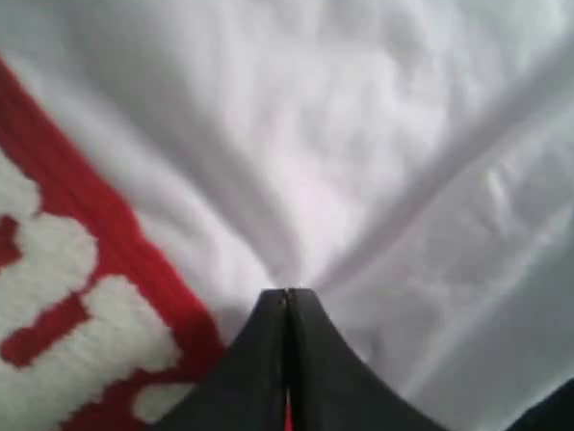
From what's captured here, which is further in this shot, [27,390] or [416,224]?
[416,224]

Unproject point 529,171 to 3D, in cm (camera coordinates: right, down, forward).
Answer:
(8.4, -1.6, 16.7)

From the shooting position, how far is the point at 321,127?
13.5 cm

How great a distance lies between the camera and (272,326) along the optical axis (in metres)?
0.096

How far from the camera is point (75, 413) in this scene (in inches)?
4.89

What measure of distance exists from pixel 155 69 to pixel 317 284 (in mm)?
80

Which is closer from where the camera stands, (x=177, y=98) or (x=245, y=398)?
(x=245, y=398)

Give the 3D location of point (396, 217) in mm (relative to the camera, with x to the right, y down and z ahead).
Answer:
(36, 1, 156)

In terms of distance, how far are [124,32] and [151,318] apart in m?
0.072

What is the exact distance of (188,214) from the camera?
12.5cm

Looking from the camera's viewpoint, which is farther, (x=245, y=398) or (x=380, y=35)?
(x=380, y=35)

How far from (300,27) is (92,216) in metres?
0.071

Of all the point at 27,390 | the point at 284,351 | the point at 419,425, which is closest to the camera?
the point at 419,425

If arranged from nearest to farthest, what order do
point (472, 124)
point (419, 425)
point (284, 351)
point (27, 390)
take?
1. point (419, 425)
2. point (284, 351)
3. point (27, 390)
4. point (472, 124)

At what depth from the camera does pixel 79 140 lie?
0.110 m

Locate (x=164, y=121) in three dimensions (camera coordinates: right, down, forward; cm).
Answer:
(-3.0, -2.3, 11.4)

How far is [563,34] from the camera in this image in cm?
15.5

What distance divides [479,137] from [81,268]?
126 mm

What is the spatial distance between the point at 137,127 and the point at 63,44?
23 millimetres

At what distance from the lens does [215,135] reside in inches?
4.78

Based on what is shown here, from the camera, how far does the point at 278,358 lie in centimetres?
8.6

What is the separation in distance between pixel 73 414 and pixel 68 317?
0.086 feet

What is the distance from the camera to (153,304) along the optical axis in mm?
126
